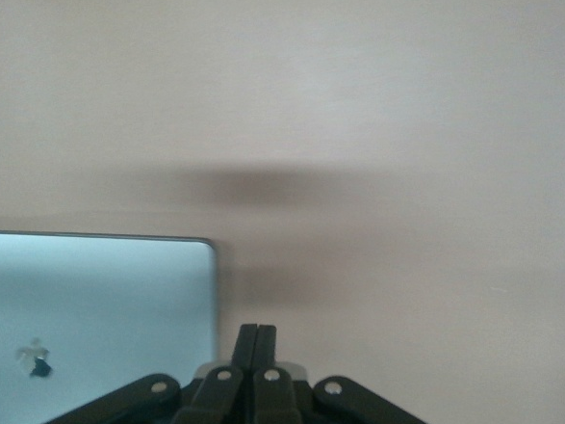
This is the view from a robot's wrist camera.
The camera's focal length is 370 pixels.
<question>At what distance from the camera does the spot at pixel 311,297 appear (cm)?</question>
<answer>~30.1 centimeters.</answer>
<question>At what distance from the camera does the spot at pixel 455,38 appear (cm)?</question>
<answer>~26.0 centimeters.</answer>
<question>At what distance from the camera does the spot at pixel 467,421 appear (cm)?</question>
<answer>~31.8 centimeters.</answer>
<question>At what distance from the camera does the spot at pixel 392,267 appear (cm)?</question>
<answer>~29.4 centimeters.</answer>
<question>At what distance from the camera does the spot at pixel 379,66 appear (cm)?</question>
<answer>~26.6 centimeters.</answer>
